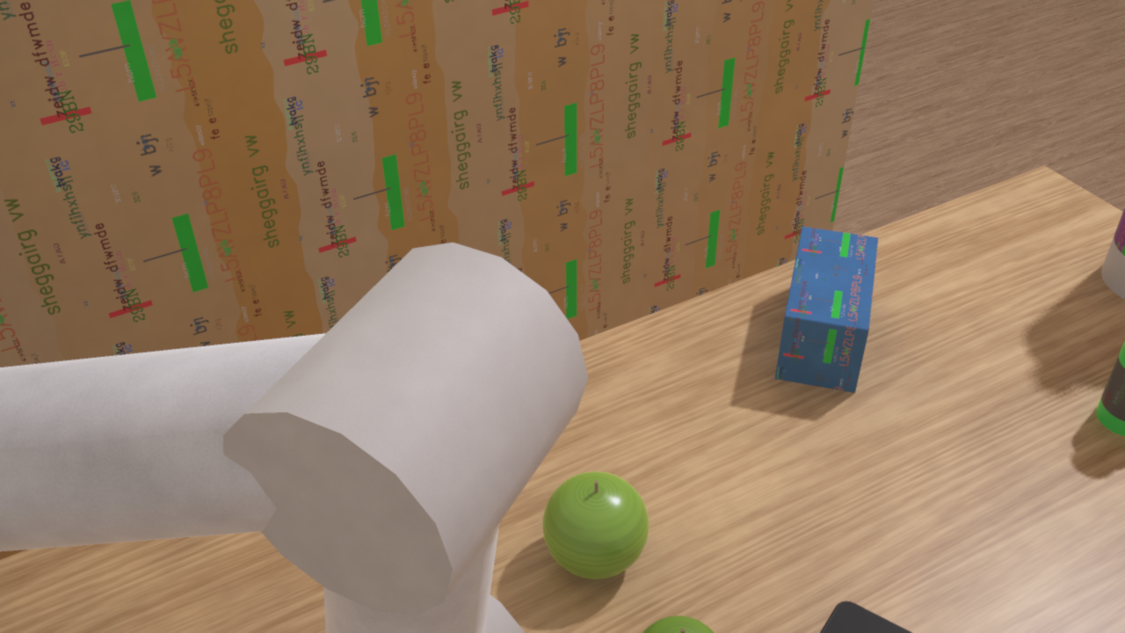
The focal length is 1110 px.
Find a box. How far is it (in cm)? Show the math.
Pixel: (828, 309)
Edge pixels: (787, 302), (869, 315)
Size in pixels = √((869 - 787)² + (315 - 302)²) = 83 px
Actual size ≈ 6.7 cm
Distance from the camera = focal length · actual size / size in pixels = 1110 · 6.7 / 83 = 89.6 cm
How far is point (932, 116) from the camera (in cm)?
318.1
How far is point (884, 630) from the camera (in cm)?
75.3
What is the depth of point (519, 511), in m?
0.85
